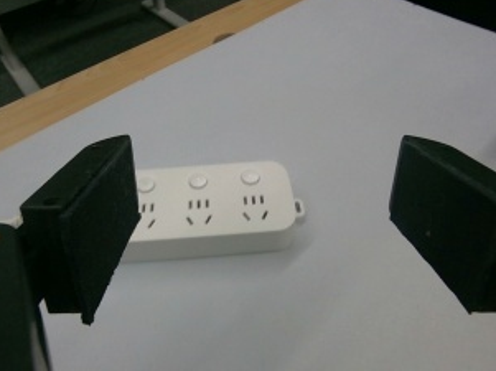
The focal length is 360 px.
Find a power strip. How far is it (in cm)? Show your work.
Location: (215, 208)
Endpoints: (209, 166), (215, 255)
Size in pixels = sqrt((215 - 209)**2 + (255 - 166)**2) = 89 px
Real size ~ 7.2 cm
Distance = focal length * real size / size in pixels = 360 * 7.2 / 89 = 29.1 cm
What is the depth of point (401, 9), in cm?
53.3
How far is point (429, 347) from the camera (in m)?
0.24
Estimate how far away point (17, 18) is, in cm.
193.1
